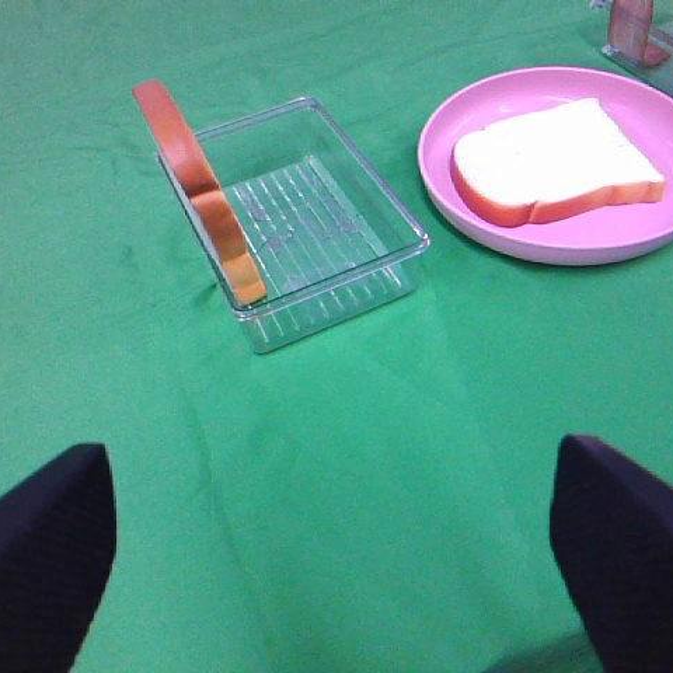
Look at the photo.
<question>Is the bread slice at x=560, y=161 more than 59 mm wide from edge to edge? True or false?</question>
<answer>True.</answer>
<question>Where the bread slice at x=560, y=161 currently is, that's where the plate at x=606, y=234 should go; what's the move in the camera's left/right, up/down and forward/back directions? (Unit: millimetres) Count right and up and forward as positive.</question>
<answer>[-25, +56, +23]</answer>
